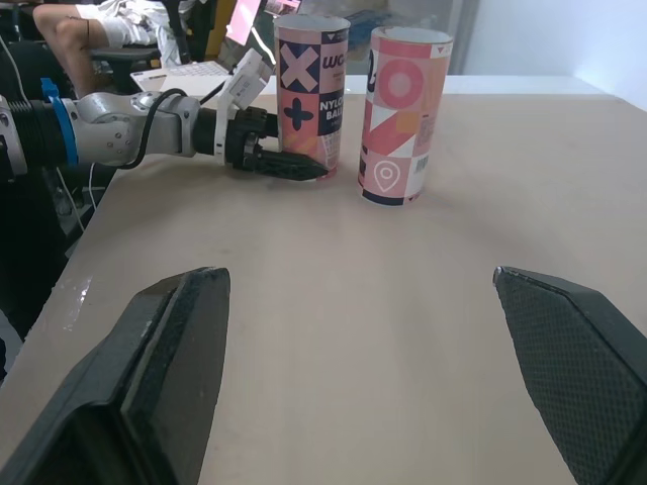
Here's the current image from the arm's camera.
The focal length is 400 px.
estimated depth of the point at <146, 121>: 37.5 cm.
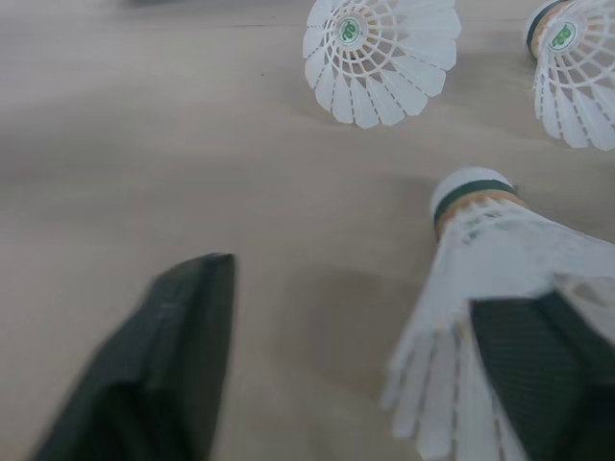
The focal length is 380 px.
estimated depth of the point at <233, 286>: 10.7 cm.
